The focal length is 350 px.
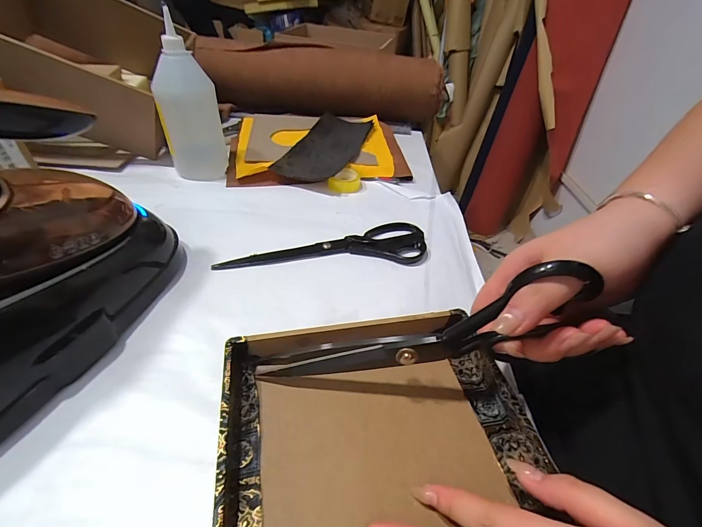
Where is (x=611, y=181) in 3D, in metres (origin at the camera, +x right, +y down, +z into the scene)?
(1.046, -0.329, 1.366)

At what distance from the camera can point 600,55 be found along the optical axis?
3.727 ft

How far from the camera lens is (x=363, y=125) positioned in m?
0.666

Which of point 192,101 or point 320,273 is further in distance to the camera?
point 192,101

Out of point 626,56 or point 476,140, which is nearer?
point 626,56

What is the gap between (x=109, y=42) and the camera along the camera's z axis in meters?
0.604

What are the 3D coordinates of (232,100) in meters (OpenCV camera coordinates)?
(-0.240, -0.329, 0.711)

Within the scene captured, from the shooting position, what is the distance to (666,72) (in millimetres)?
1186

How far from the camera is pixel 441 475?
233 millimetres

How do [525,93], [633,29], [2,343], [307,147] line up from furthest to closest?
[525,93] → [633,29] → [307,147] → [2,343]

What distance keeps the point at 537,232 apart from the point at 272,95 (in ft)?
4.083

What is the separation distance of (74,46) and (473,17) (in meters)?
1.863

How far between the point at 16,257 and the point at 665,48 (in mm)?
1727

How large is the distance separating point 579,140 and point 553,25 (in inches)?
16.03

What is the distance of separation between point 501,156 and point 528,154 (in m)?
0.119

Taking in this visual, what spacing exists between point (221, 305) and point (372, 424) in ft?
0.600

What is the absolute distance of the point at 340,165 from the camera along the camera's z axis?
56.4 cm

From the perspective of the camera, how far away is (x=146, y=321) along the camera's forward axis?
320 millimetres

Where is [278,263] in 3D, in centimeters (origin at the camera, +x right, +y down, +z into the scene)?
(-8.1, 0.0, 38.9)

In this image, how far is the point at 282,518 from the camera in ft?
0.691

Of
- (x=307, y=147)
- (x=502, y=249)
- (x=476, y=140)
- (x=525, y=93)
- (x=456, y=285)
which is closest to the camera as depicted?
(x=456, y=285)

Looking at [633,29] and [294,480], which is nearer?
[294,480]

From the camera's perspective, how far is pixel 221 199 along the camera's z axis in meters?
0.479
